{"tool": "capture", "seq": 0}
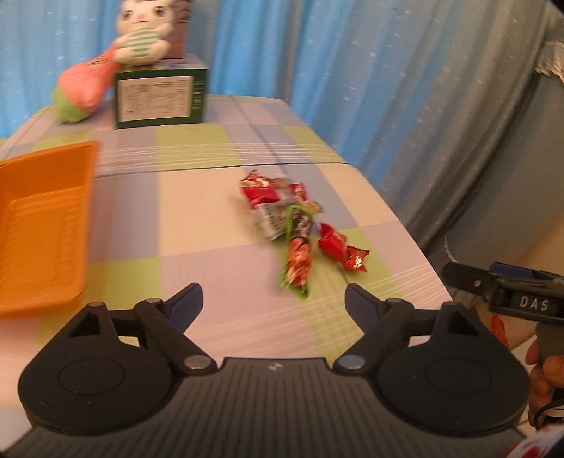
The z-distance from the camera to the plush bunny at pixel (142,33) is 37.6 centimetres.
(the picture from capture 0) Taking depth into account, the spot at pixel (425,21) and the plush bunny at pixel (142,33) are 88.9 centimetres apart.
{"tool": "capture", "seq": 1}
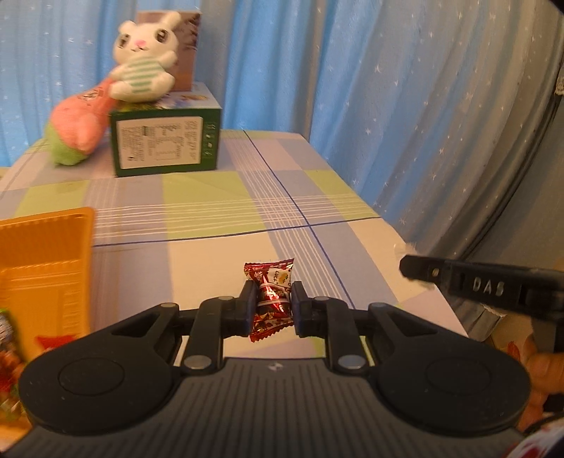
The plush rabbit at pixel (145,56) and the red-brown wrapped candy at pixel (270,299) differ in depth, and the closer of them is the red-brown wrapped candy.
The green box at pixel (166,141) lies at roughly 42.2 centimetres from the camera.
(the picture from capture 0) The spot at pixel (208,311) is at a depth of 25.4 centimetres.
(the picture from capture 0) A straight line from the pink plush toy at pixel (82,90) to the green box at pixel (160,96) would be 19.5 centimetres long.
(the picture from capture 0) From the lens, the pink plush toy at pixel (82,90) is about 40.3 centimetres away.
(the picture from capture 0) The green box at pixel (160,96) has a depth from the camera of 46.1 centimetres.
